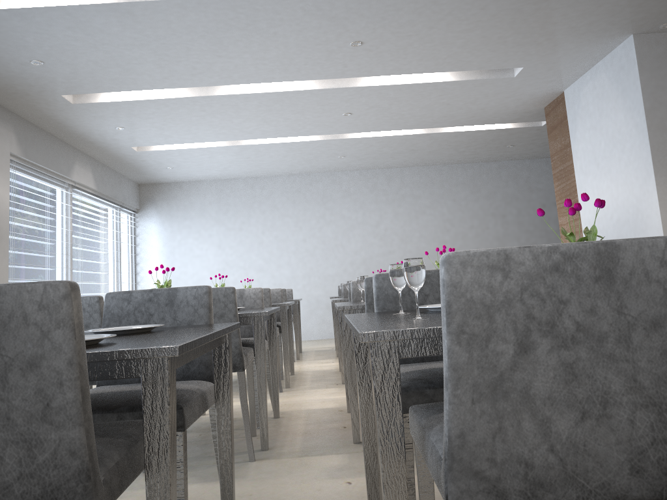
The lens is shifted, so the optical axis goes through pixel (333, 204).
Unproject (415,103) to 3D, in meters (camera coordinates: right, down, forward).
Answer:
(0.83, -1.02, 5.77)

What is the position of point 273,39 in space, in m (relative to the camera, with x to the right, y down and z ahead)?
(-0.42, -1.18, 4.09)

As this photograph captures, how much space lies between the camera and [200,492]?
2151 millimetres

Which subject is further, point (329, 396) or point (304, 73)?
point (304, 73)

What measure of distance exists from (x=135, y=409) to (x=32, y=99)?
167 inches

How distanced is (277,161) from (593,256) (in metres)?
7.14

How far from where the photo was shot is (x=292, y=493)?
207cm

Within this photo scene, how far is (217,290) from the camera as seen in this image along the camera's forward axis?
258cm

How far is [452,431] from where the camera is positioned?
0.86 m

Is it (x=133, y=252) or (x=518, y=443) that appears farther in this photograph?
(x=133, y=252)

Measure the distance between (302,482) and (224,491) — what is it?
22.8 inches

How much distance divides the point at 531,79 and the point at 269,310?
371cm

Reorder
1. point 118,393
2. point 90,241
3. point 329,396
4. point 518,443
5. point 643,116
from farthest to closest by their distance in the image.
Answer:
point 90,241
point 643,116
point 329,396
point 118,393
point 518,443

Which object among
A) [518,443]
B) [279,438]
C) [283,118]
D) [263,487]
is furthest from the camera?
[283,118]

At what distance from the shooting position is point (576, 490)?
33.1 inches

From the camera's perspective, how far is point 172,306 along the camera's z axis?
1.96 m

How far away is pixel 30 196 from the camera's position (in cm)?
577

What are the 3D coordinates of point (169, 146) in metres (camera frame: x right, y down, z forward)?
(-1.97, -0.69, 6.89)

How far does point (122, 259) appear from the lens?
8.32 metres

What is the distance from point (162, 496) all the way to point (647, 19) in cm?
450

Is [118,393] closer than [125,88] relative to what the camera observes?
Yes

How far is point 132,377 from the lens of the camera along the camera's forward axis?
3.56 feet

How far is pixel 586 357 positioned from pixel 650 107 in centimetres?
416
